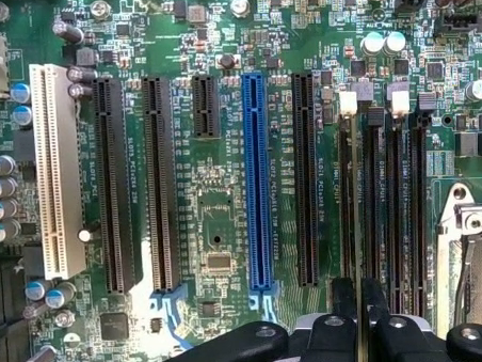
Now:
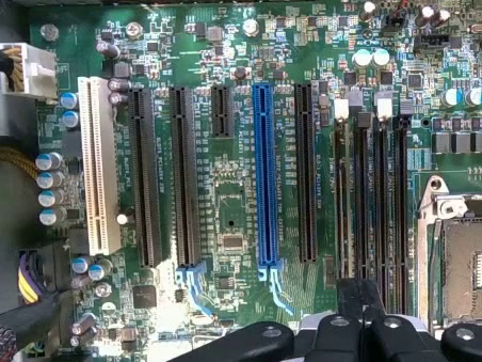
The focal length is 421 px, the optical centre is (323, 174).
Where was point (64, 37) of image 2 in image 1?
[16, 18]
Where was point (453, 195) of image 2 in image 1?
[480, 207]
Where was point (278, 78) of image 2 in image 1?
[273, 67]
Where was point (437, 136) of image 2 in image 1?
[462, 136]
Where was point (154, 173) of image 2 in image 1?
[125, 180]
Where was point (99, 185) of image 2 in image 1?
[56, 195]
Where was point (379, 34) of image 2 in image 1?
[392, 15]
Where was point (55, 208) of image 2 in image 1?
[6, 222]
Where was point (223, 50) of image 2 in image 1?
[207, 34]
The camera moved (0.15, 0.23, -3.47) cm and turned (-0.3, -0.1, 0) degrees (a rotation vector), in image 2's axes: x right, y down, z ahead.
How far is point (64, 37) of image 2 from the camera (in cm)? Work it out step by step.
Same point in image 1: (16, 18)
Lens distortion: small
Without the rotation = (16, 18) rotated by (0.3, 0.1, 0) degrees = (17, 16)
Disparity in x = 17 - 64 = -47 px
Pixels from centre = 17 - 323 = -306 px
Depth = (focal length · move right - pixels from centre · move ahead) / disparity = (421 · 0.15 - (-306) · (-3.47)) / (-47) = (63.15 - 1061.82) / (-47) = -998.67 / (-47) = 21.2 cm
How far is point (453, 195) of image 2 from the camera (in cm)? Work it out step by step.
Same point in image 1: (480, 207)
Lens distortion: small
Without the rotation = (480, 207) rotated by (0.3, 0.1, 0) degrees = (481, 205)
Disparity in x = 481 - 453 = 28 px
Pixels from centre = 481 - 323 = 158 px
Depth = (focal length · move right - pixels from centre · move ahead) / disparity = (421 · 0.15 - 158 · (-3.47)) / 28 = (63.15 - (-548.26)) / 28 = 611.41 / 28 = 21.8 cm
